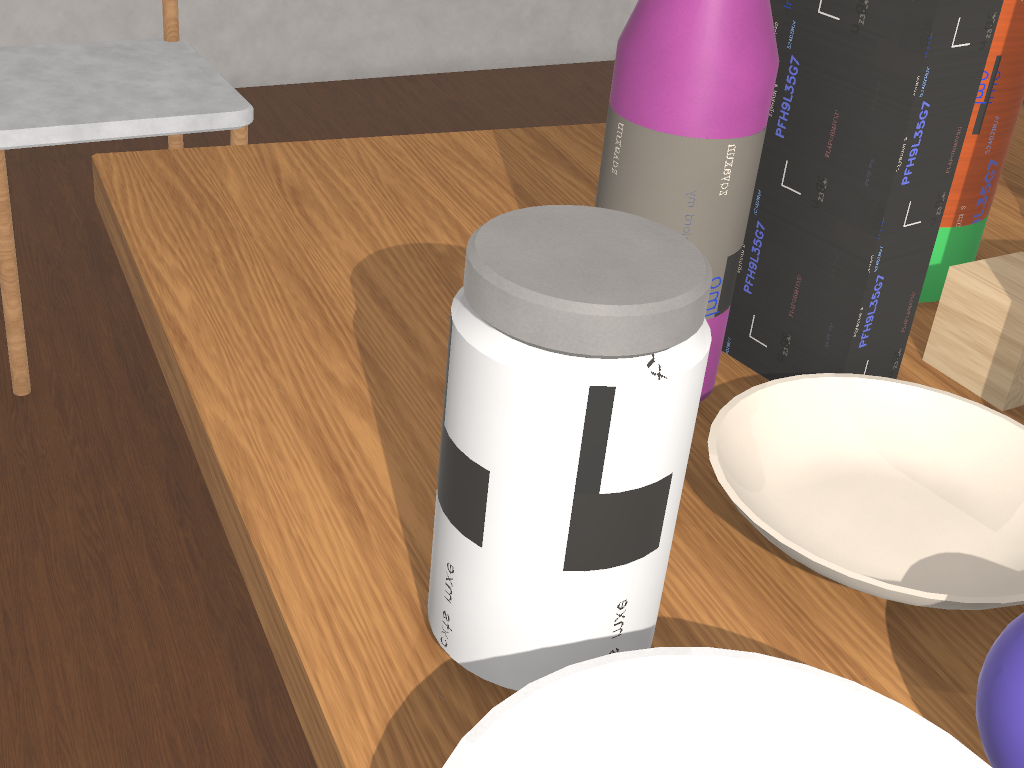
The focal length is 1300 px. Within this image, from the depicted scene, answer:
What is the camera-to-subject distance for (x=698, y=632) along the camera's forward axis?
1.346 ft

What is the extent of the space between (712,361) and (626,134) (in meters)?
0.103

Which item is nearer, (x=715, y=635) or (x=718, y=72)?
(x=715, y=635)

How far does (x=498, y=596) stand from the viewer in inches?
14.11

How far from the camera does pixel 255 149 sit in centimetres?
72.7

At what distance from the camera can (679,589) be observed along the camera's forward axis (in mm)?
428

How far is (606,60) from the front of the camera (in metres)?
4.131

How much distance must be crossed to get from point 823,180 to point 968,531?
0.144 meters

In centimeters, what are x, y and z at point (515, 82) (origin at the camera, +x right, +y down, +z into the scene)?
(1.0, -89.4, 385.3)

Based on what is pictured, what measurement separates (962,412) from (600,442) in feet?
0.760

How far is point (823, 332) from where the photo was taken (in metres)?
0.522

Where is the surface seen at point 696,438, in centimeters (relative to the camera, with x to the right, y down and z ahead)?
(7.2, 2.1, 50.9)

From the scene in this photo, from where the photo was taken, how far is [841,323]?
0.513m

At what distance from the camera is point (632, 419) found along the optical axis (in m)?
0.327

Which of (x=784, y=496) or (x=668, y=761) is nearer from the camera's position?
(x=668, y=761)

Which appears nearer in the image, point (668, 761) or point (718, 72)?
point (668, 761)

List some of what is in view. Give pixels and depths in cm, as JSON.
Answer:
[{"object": "bowl", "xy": [881, 485], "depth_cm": 48.5}]

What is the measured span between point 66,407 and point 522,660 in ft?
6.309
